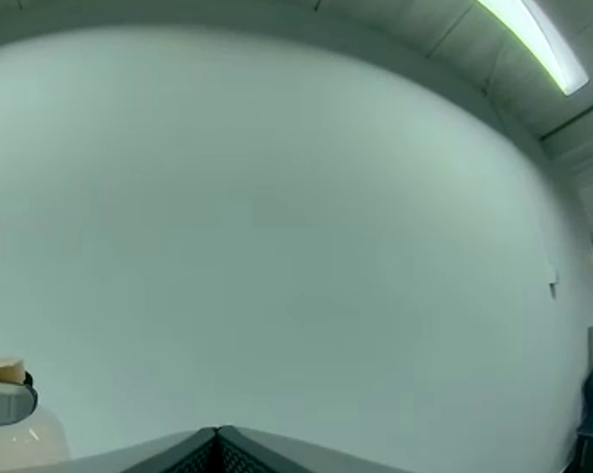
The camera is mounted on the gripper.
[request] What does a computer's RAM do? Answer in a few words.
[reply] Temporarily stores data in use
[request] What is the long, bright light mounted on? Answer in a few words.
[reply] The ceiling
[request] what is distance of the plain white wall at (241,217) to the camera
In metres, please.
[reply] Around 0.597 m.
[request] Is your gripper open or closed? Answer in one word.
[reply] Closed
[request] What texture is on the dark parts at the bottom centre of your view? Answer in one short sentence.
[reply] They have a fine, mesh-like texture.
